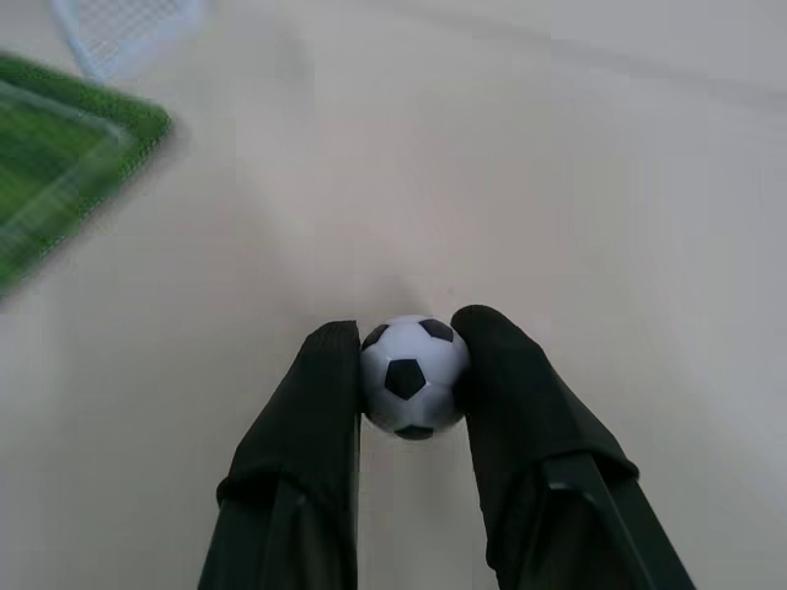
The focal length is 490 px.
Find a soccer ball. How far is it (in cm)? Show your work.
Pixel: (413, 375)
Opposite edges: (415, 316), (415, 439)
Span in pixels = 439 − 316 = 123 px
True span ≈ 2.2 cm
Depth = focal length × true span ÷ span in pixels = 490 × 2.2 ÷ 123 = 8.8 cm
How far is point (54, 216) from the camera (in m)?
0.153
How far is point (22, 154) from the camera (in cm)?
16.8
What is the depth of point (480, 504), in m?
0.075
